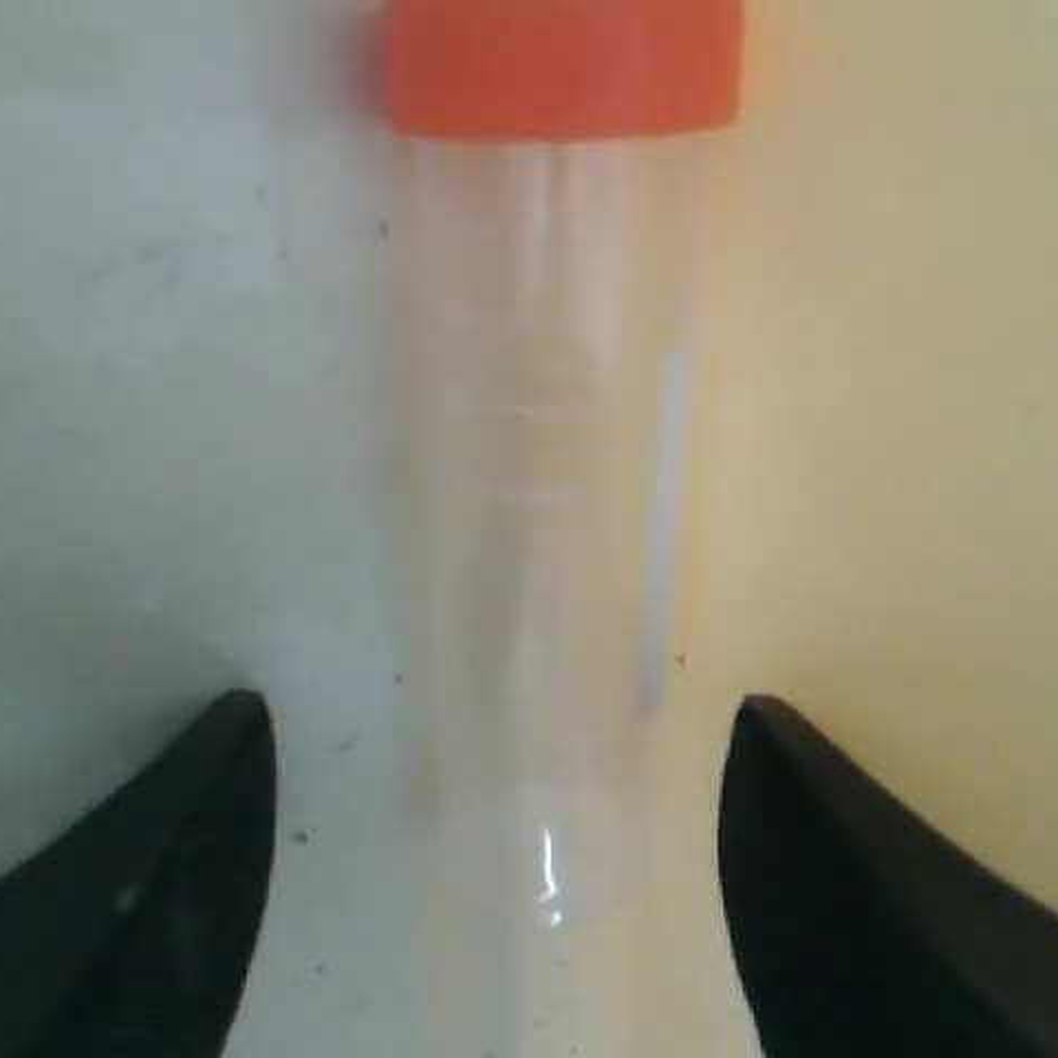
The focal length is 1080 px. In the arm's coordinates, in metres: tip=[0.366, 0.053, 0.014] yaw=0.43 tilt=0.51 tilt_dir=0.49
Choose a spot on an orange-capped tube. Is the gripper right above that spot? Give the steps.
Orange-capped tube: pixel (547, 115)
Spot straight below the gripper: (461, 725)
Offset right in the image ≈ -0.001 m
Offset up in the image ≈ 0.069 m
Image right, in the arm's axes = (cos(yaw), sin(yaw)) = (cos(0.43), sin(0.43)) = (0.909, 0.417)
Image up, in the arm's axes = (-sin(yaw), cos(yaw)) = (-0.417, 0.909)
Move = offset right × image right + offset up × image up = -0.001 × (0.909, 0.417) + 0.069 × (-0.417, 0.909) = (-0.030, 0.062) m
New position = tip + move = (0.366, 0.053) + (-0.030, 0.062) = (0.336, 0.115) m
Length of the move = √((-0.030)² + 0.062²) = 0.069 m
Lined up (within 0.02 m)? 0.069 ≥ 0.02, so no
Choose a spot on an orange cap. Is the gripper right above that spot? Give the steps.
Orange cap: pixel (474, 67)
Spot straight below the gripper: (461, 725)
Offset right in the image ≈ -0.006 m
Offset up in the image ≈ 0.072 m
Image right, in the arm's axes = (cos(yaw), sin(yaw)) = (cos(0.43), sin(0.43)) = (0.909, 0.417)
Image up, in the arm's axes = (-sin(yaw), cos(yaw)) = (-0.417, 0.909)
Move = offset right × image right + offset up × image up = -0.006 × (0.909, 0.417) + 0.072 × (-0.417, 0.909) = (-0.035, 0.063) m
New position = tip + move = (0.366, 0.053) + (-0.035, 0.063) = (0.331, 0.116) m
Length of the move = √((-0.035)² + 0.063²) = 0.072 m
Lined up (within 0.02 m)? 0.072 ≥ 0.02, so no
